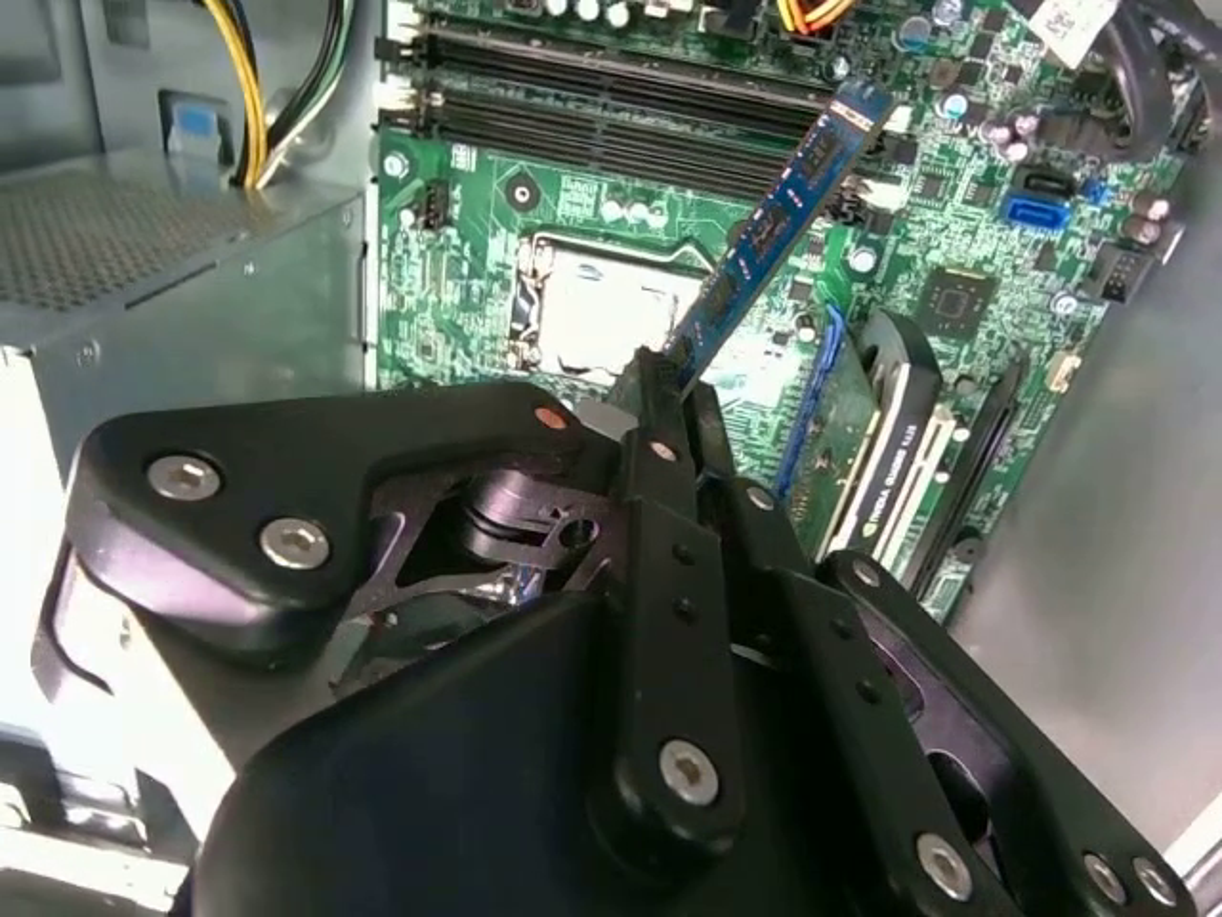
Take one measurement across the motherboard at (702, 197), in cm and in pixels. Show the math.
Real span ~ 24.5 cm
Endpoints: (382, 63), (1087, 358)
Apparent span = sqrt((1087 - 382)**2 + (358 - 63)**2) = 764 px
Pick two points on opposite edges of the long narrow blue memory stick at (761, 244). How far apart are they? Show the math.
Real span ~ 6.5 cm
Endpoints: (676, 362), (876, 87)
Apparent span = sqrt((876 - 676)**2 + (362 - 87)**2) = 340 px
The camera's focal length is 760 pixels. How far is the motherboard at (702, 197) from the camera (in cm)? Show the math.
Depth = focal length * real span / apparent span = 760 * 24.5 / 764 = 24.4 cm
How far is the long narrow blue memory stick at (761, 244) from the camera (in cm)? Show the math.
Depth = focal length * real span / apparent span = 760 * 6.5 / 340 = 14.5 cm
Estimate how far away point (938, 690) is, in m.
0.105
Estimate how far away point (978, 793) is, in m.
0.097
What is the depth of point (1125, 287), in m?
0.230
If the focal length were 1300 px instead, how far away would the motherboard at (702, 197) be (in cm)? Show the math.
Depth = focal length * real span / apparent span = 1300 * 24.5 / 764 = 41.7 cm
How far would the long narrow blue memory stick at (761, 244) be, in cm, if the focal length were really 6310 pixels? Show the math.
Depth = focal length * real span / apparent span = 6310 * 6.5 / 340 = 120.6 cm
